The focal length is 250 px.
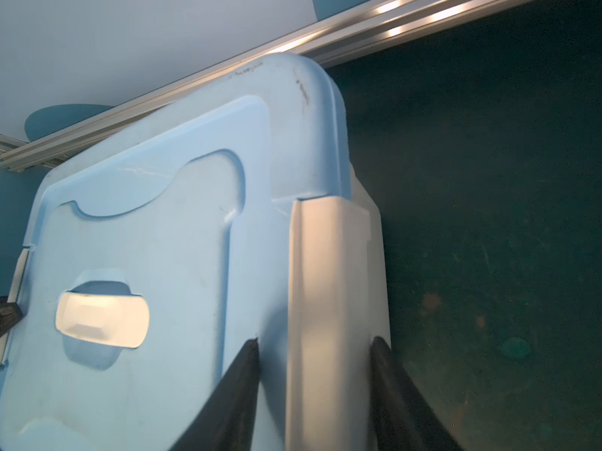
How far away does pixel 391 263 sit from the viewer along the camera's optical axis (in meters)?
0.266

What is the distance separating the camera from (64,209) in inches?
8.93

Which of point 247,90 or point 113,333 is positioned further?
point 113,333

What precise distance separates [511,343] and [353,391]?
0.708 ft

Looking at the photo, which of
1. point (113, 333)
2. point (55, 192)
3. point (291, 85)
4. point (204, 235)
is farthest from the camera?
point (55, 192)

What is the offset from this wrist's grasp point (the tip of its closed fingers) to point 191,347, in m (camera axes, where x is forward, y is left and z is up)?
(0.029, 0.054, -0.010)

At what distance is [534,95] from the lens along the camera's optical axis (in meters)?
0.226

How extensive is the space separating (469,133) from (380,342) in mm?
250

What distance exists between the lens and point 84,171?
21.3cm

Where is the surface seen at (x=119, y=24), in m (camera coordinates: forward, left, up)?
(0.297, 0.219, 0.228)

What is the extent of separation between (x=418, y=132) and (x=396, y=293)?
0.543 ft

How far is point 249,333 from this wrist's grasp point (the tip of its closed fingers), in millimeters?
25

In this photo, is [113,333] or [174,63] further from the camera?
[174,63]

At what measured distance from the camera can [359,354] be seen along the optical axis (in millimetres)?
83

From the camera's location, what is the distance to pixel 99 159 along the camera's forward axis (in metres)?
0.200

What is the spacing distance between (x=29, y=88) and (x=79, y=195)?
0.376 m

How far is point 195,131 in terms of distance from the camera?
14.7 cm

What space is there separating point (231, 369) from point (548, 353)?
0.256 m

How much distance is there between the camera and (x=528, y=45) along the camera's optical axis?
0.766 ft

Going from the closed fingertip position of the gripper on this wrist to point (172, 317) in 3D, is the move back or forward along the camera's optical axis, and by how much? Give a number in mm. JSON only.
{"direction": "forward", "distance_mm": 38}

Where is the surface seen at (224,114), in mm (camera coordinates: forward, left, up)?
(135, 41, 57)

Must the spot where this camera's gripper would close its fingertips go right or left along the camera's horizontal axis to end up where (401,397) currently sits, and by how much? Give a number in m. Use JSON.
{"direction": "right", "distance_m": 0.024}

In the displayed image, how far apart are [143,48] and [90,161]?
21.4 centimetres

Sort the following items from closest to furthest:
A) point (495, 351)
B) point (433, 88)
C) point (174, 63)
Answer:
point (495, 351) → point (433, 88) → point (174, 63)

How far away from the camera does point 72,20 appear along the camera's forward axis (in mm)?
296

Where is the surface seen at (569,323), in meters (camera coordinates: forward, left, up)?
(0.198, -0.213, -0.073)
